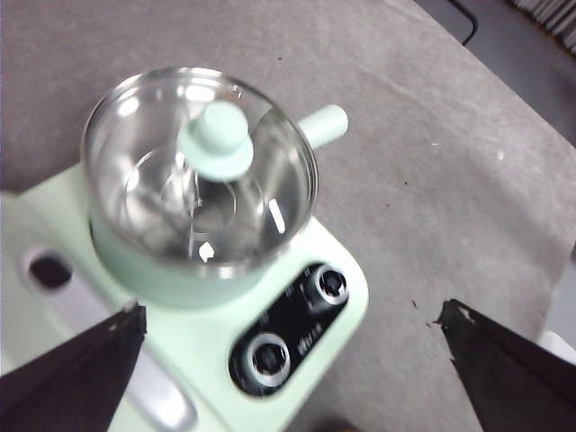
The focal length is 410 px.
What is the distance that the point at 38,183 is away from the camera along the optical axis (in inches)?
14.71

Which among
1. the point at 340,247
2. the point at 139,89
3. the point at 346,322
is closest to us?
the point at 139,89

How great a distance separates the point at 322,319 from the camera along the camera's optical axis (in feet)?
1.157

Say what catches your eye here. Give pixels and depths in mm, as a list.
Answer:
- lid knob (217, 139): 246 mm

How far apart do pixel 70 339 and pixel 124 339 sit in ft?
0.047

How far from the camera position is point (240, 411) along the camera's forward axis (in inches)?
11.66

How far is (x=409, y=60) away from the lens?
68.2 centimetres

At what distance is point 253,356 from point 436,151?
0.431m

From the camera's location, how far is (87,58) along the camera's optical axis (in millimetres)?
454

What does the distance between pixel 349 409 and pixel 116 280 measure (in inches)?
9.48

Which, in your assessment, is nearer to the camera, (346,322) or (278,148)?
(278,148)

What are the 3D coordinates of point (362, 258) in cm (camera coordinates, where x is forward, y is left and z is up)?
(46.8, -7.7, -4.9)

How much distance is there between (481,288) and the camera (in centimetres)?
51.1

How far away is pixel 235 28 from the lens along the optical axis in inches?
22.19

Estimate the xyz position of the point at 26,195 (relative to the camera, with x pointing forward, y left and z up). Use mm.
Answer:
(307, 200, 15)

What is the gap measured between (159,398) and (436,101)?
600mm

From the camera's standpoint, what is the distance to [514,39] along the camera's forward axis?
104.62 inches

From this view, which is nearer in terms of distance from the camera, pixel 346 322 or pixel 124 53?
pixel 346 322
